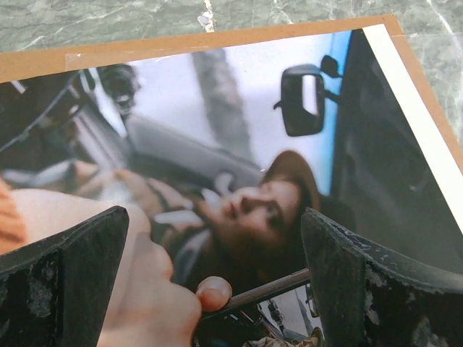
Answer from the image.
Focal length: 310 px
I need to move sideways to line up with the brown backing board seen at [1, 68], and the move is 14.1 cm to the left.
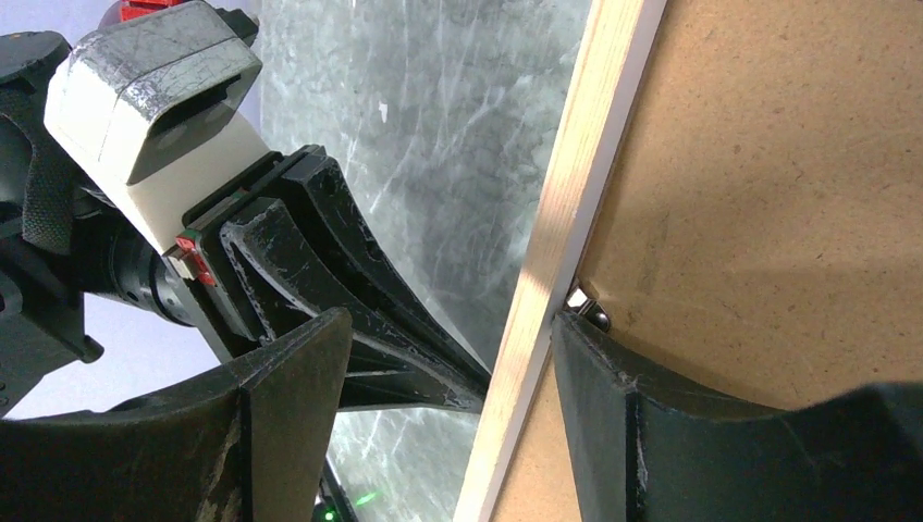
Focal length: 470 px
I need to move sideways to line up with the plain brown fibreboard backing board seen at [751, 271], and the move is 6.7 cm to the right.
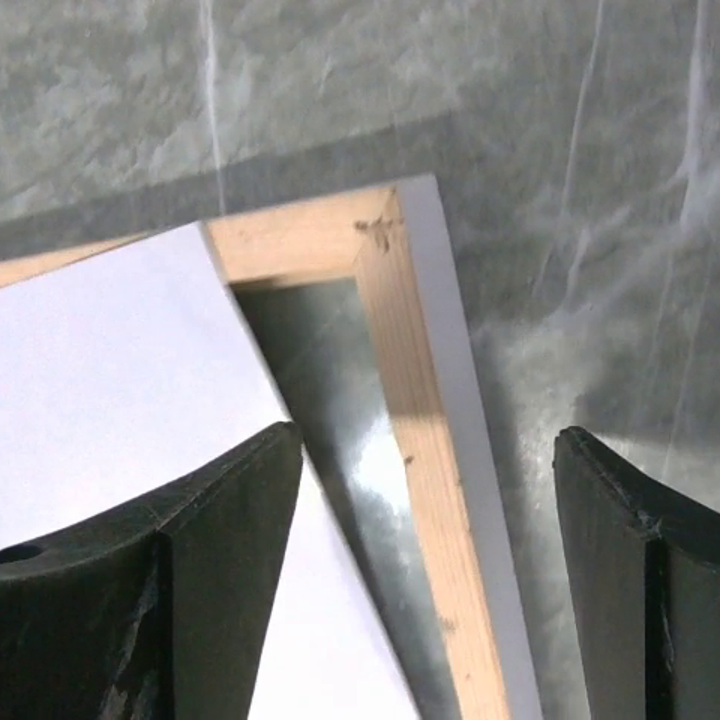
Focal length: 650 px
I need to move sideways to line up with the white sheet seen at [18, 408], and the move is 14.7 cm to the left.
